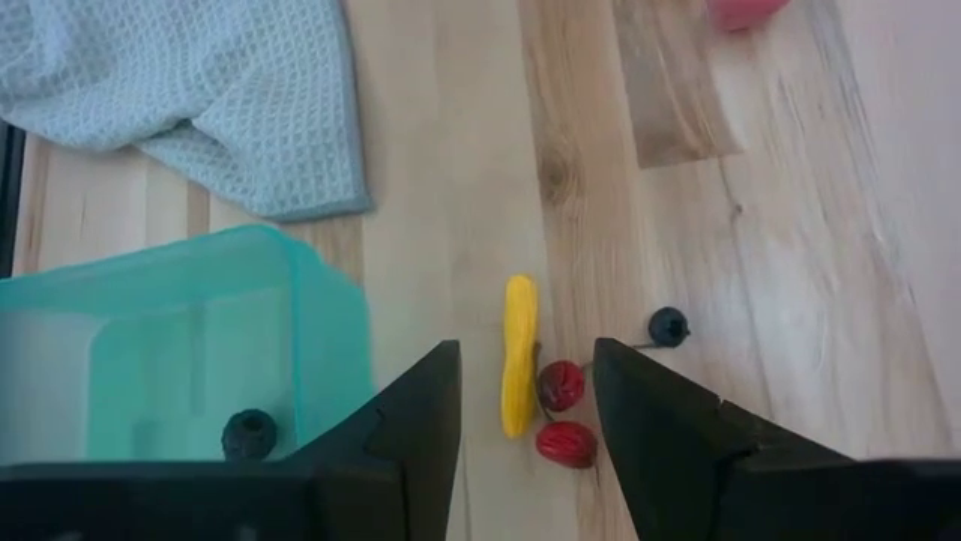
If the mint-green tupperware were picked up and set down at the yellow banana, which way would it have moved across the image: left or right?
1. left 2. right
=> 2
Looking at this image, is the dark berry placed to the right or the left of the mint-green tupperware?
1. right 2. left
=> 1
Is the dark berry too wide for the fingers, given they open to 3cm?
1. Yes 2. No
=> 2
